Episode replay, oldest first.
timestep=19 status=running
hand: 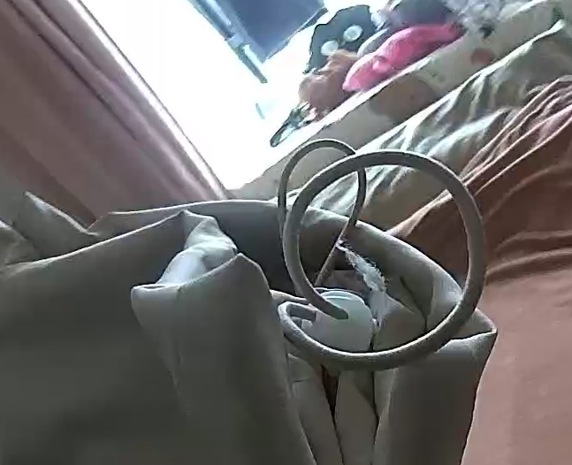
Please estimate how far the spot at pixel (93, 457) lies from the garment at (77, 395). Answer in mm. 18
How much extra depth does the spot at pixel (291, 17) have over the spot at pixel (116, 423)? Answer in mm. 1968
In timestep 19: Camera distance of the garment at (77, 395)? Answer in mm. 146
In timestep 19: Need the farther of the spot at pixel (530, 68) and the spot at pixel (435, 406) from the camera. spot at pixel (530, 68)
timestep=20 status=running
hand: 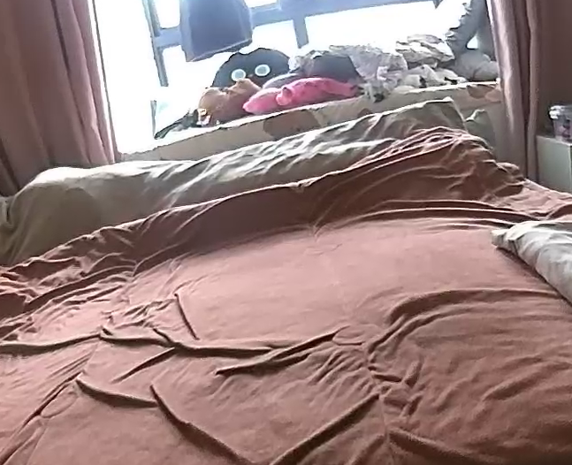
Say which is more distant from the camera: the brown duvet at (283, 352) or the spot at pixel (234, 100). spot at pixel (234, 100)
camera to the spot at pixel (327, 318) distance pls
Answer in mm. 562
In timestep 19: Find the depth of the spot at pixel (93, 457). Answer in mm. 142
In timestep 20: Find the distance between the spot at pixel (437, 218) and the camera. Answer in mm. 854
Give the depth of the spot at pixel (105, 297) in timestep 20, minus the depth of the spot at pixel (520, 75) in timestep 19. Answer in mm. -254
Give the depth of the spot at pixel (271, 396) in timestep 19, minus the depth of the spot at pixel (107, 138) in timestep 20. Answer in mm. -1575
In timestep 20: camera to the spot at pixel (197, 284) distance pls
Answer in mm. 768
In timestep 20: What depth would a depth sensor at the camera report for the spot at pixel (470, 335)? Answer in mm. 471
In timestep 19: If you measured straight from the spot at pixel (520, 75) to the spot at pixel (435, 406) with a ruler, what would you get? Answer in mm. 1164
